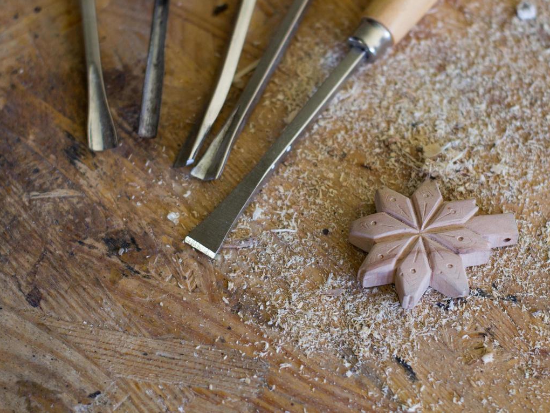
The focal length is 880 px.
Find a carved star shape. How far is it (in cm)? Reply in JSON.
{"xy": [426, 242], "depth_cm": 31.2}
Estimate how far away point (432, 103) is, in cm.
35.0
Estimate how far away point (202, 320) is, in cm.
30.7
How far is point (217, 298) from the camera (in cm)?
31.1
